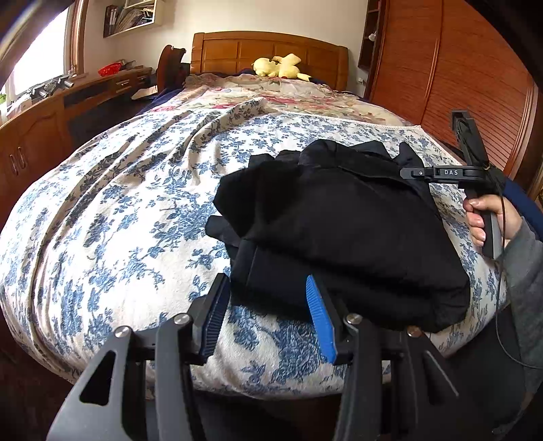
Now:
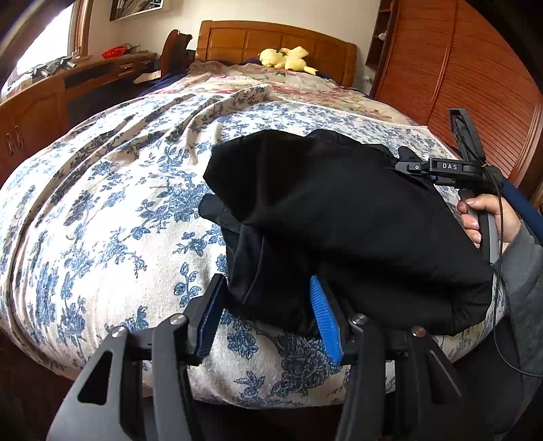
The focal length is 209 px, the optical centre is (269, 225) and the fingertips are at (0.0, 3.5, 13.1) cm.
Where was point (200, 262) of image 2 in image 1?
[208, 274]
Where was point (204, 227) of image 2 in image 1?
[210, 244]
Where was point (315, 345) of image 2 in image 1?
[306, 338]
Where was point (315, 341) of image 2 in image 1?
[307, 334]
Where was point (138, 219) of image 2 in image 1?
[153, 240]
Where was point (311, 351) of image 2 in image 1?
[303, 344]
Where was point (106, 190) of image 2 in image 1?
[119, 212]
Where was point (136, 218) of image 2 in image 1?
[151, 239]
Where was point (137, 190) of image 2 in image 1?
[148, 213]
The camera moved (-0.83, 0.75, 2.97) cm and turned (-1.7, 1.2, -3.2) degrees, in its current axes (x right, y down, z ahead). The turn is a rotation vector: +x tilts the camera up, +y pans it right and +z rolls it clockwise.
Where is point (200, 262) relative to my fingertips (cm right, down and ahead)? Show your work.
Same point in image 1: (208, 274)
Lens distortion: small
Without the rotation = (208, 274) rotated by (1.7, -1.2, 3.2) degrees = (201, 264)
Shift in y = 264 - 262 = 2 px, too small to triangulate
Depth: about 13.5 cm
Right of the camera: about -4.7 cm
Down from the camera: about 2.5 cm
Offset = (right, down, depth) - fingertips = (-4.7, 2.5, 13.5) - (0.0, 3.5, 13.1) = (-4.7, -1.0, 0.4) cm
Between the fingers? maybe
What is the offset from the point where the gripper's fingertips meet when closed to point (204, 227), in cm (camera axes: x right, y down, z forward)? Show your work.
Same point in image 1: (210, 244)
Lens distortion: small
Without the rotation = (210, 244) rotated by (1.7, -1.2, 3.2) degrees = (205, 234)
Shift in y = 234 - 227 = 7 px, too small to triangulate
Depth: about 16.4 cm
Right of the camera: about -5.3 cm
Down from the camera: about 0.1 cm
Offset = (right, down, depth) - fingertips = (-5.3, 0.1, 16.4) - (0.0, 3.5, 13.1) = (-5.3, -3.4, 3.3) cm
Between the fingers? no
